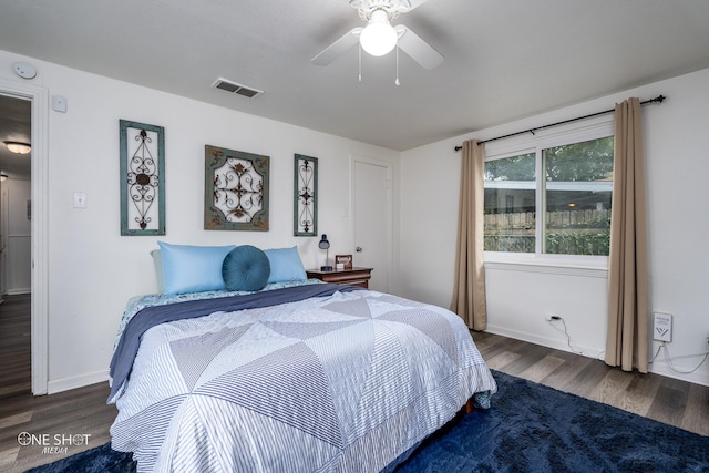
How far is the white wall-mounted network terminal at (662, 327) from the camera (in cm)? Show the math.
Edge pixels: (663, 312), (661, 342)
True size ≈ 23.7 cm
Apparent size = √((663 − 661)² + (342 − 312)²) = 30 px
Focal length ≈ 320 px
Depth = focal length × true size / apparent size = 320 × 23.7 / 30 = 252.8 cm
